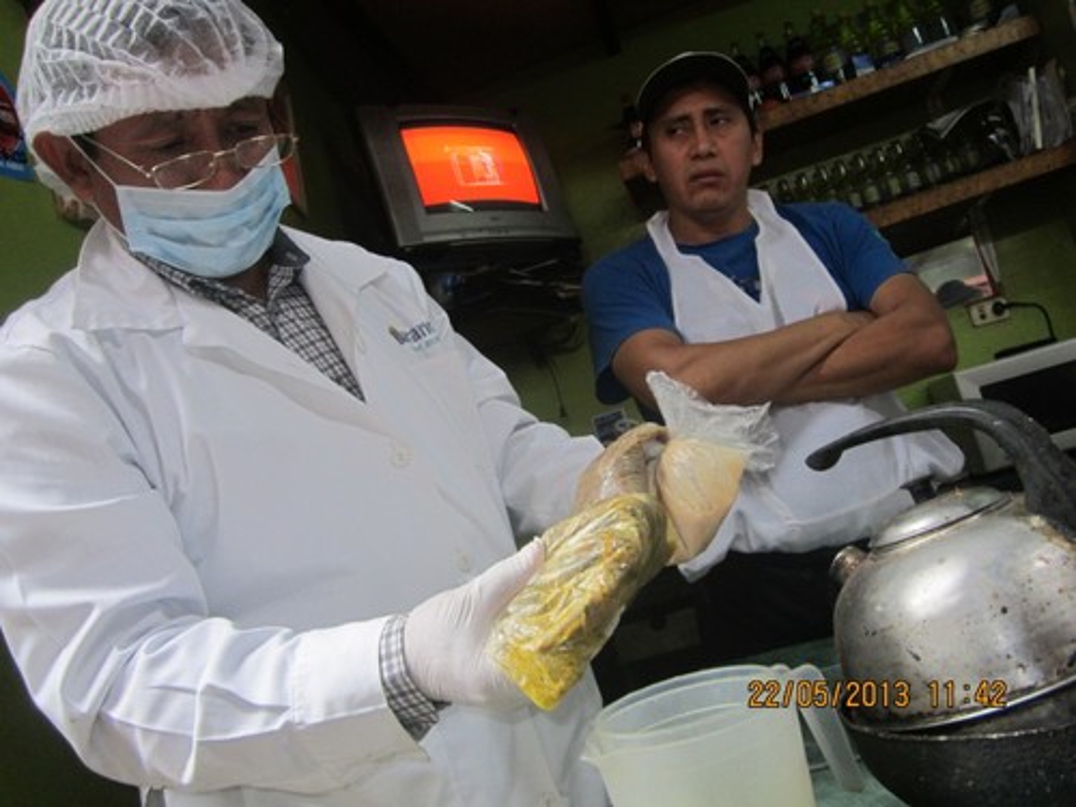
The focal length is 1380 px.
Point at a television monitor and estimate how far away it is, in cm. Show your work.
Location: (463, 181)
Edges: (360, 136), (575, 231)
Span in pixels = sqrt((575 - 360)^2 + (231 - 136)^2) = 235 px
Real span: about 45.5 cm
Depth = focal length * real span / span in pixels = 1380 * 45.5 / 235 = 267.2 cm
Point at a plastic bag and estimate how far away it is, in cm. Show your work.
Location: (579, 595)
Edges: (515, 683), (648, 496)
Span in pixels = sqrt((648 - 515)^2 + (683 - 496)^2) = 229 px
Real span: about 15.8 cm
Depth = focal length * real span / span in pixels = 1380 * 15.8 / 229 = 95.2 cm
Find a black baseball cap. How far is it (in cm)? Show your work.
Location: (694, 74)
Edges: (640, 89), (743, 74)
Span in pixels = sqrt((743 - 640)^2 + (89 - 74)^2) = 104 px
Real span: about 14.3 cm
Depth = focal length * real span / span in pixels = 1380 * 14.3 / 104 = 189.8 cm
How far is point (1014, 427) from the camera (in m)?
1.013
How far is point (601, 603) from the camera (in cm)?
94.5
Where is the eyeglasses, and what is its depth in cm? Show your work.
Location: (211, 160)
Edges: (82, 138), (295, 149)
Span in pixels = sqrt((295 - 82)^2 + (149 - 138)^2) = 213 px
Real span: about 20.0 cm
Depth = focal length * real span / span in pixels = 1380 * 20.0 / 213 = 129.6 cm
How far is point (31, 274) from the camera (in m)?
1.563
